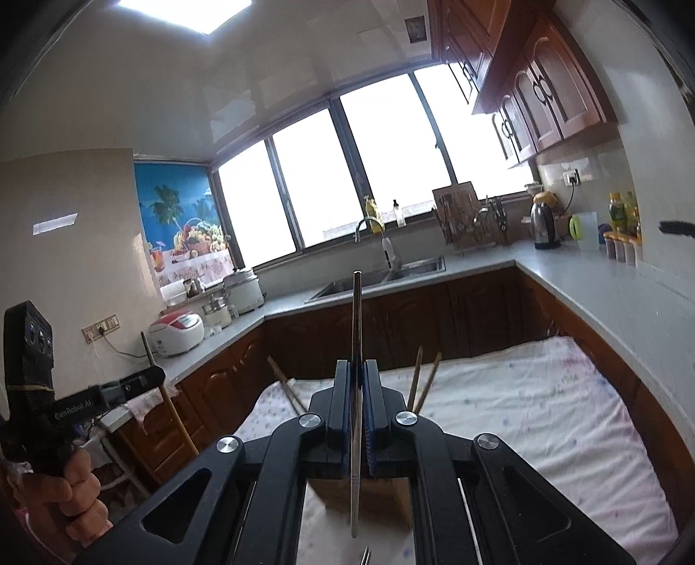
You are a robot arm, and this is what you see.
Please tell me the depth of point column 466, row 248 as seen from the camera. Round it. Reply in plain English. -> Roughly 1.5 m from the viewpoint.
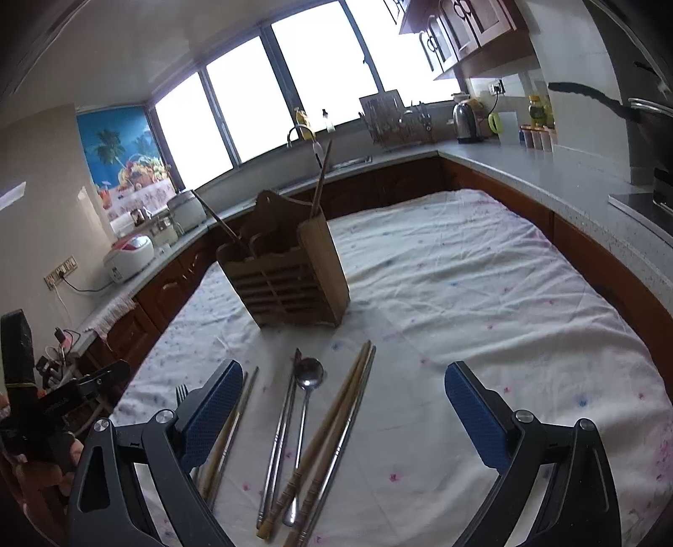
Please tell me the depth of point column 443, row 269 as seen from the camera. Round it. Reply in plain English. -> Roughly 0.4 m from the viewpoint.
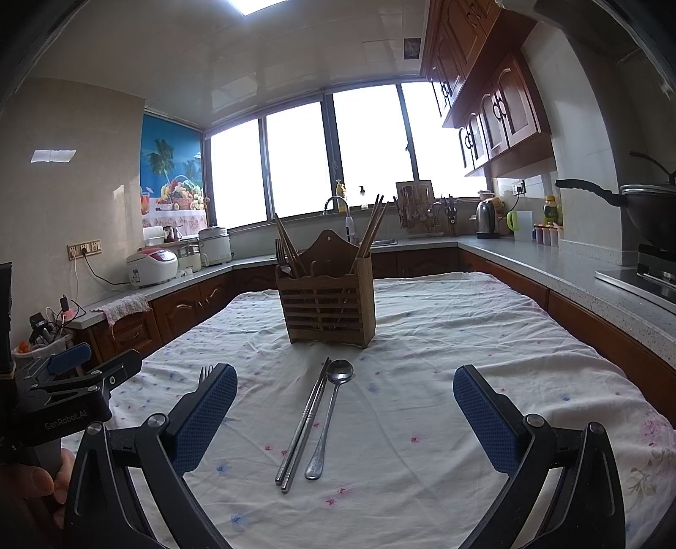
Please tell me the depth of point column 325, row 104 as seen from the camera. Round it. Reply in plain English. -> Roughly 1.9 m from the viewpoint.
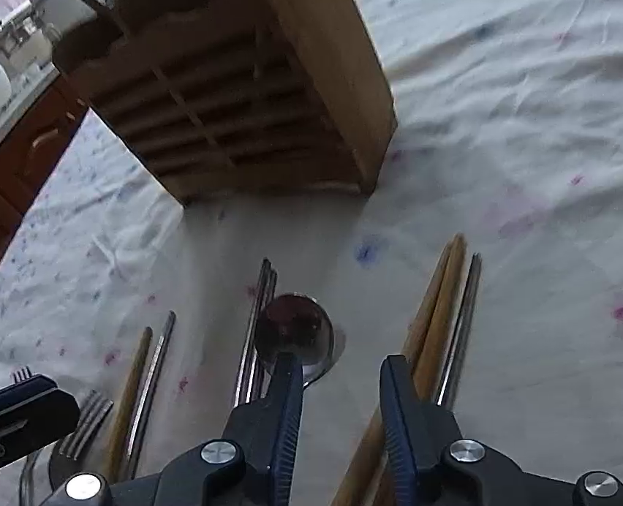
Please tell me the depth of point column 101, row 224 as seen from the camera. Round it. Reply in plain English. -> Roughly 0.3 m from the viewpoint.
